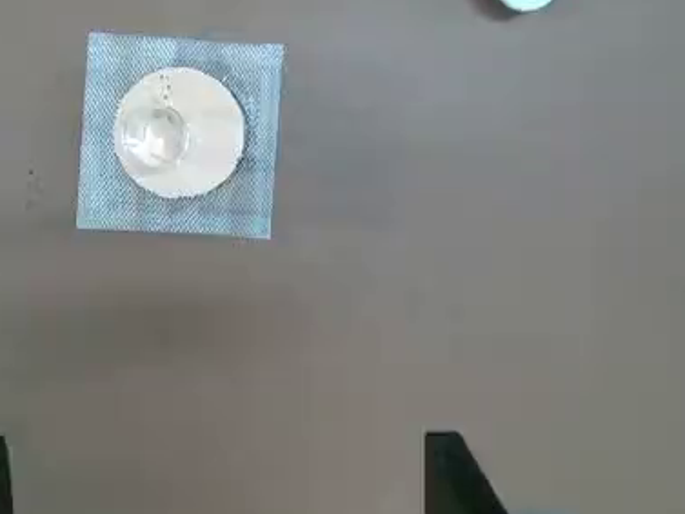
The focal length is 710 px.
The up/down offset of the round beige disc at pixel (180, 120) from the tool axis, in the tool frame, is 6.5 cm up.
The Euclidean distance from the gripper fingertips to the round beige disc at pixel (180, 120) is 31.0 cm.
